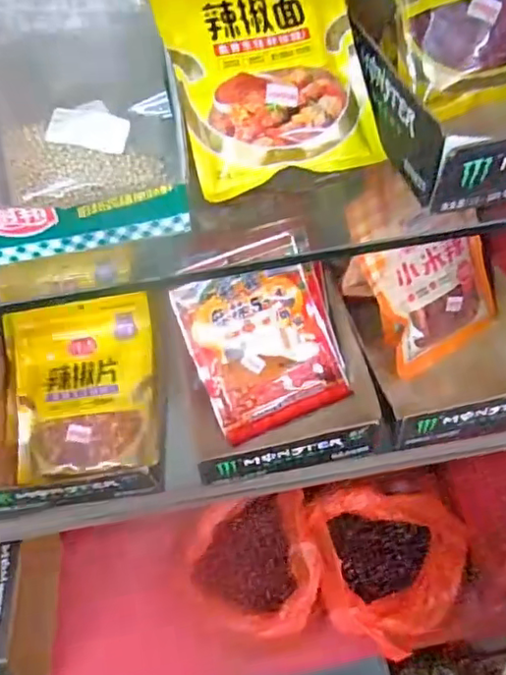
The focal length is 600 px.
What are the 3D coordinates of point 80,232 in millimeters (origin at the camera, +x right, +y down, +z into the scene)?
(-112, -68, 391)

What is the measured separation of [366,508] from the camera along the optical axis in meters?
0.89

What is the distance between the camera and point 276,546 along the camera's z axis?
0.90m

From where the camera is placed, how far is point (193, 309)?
2.036 ft

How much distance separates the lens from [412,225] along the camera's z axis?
0.59 metres

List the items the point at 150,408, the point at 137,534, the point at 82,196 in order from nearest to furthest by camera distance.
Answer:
the point at 82,196, the point at 150,408, the point at 137,534

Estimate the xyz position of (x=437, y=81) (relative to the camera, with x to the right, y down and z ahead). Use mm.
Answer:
(145, -201, 472)

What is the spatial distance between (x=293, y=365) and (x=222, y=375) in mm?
76

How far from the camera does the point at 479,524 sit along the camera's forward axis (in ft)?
2.84

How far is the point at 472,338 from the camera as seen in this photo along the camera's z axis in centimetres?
64.5

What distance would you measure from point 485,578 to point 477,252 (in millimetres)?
491

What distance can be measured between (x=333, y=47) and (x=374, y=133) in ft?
0.23

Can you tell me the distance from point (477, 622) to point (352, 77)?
2.481ft

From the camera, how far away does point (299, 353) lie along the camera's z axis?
0.64 meters

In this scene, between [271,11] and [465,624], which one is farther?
[465,624]

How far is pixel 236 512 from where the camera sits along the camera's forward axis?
0.91 m

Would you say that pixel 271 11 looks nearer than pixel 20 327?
Yes

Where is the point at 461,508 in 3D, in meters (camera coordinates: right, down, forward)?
(0.309, 0.254, 0.882)

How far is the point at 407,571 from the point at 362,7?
759 mm

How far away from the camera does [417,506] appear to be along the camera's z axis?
3.001ft

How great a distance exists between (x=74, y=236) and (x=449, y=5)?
1.069ft

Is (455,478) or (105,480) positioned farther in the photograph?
(455,478)

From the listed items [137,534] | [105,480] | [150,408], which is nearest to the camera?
[105,480]
